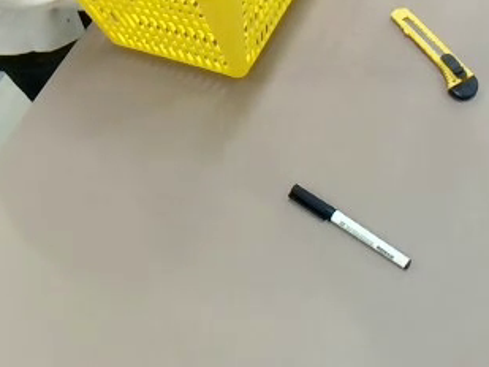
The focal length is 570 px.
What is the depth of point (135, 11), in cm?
54.7
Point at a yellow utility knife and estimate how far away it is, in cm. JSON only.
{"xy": [462, 84], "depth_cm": 57.9}
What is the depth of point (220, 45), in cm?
55.2
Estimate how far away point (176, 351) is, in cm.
52.7
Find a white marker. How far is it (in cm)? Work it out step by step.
Position in the image: (301, 195)
Edge pixels: (291, 190), (409, 264)
Apparent size = sqrt((409 - 291)^2 + (264 - 190)^2) = 139 px
Physical size ≈ 13.5 cm
Distance from the camera = focal length * physical size / apparent size = 570 * 13.5 / 139 = 55.4 cm
